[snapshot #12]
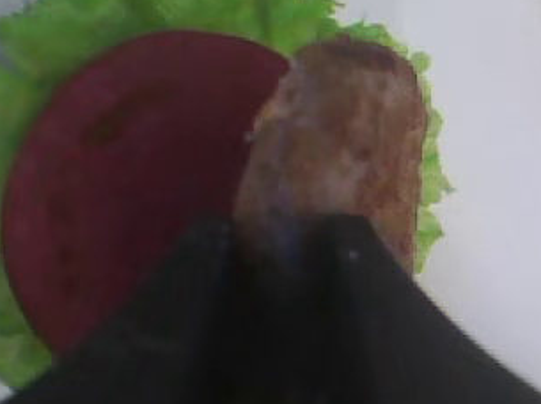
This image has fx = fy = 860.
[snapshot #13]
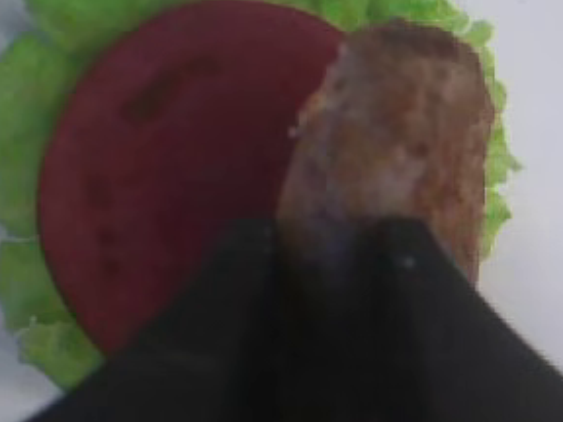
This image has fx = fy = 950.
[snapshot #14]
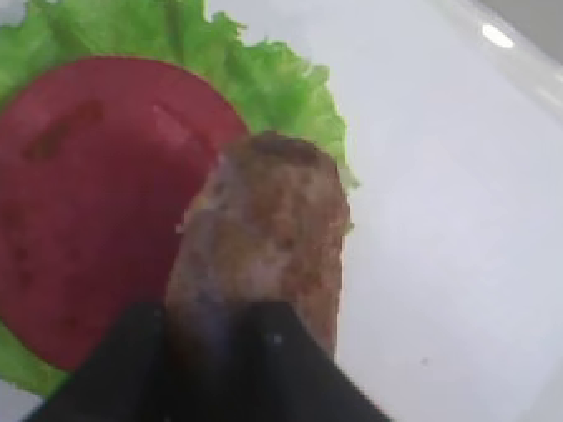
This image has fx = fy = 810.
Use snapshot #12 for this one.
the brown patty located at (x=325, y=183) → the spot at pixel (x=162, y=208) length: 8.3 centimeters
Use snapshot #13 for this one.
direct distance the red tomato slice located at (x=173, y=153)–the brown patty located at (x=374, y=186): 8.9 centimeters
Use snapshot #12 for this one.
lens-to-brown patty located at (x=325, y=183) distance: 11.6 centimeters
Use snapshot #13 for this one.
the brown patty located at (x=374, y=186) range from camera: 11.6 centimeters
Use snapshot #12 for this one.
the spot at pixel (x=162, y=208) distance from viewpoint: 19.3 centimeters
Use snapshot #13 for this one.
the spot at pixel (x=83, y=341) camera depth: 20.3 centimeters
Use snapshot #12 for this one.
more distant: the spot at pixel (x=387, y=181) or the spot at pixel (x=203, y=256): the spot at pixel (x=387, y=181)
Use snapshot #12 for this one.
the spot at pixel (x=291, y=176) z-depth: 11.5 centimeters
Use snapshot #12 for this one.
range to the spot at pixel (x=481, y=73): 24.1 centimeters
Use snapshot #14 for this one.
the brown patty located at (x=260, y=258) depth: 11.7 centimeters
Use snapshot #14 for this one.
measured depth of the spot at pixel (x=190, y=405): 11.5 centimeters
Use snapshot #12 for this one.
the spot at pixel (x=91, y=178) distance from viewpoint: 18.8 centimeters
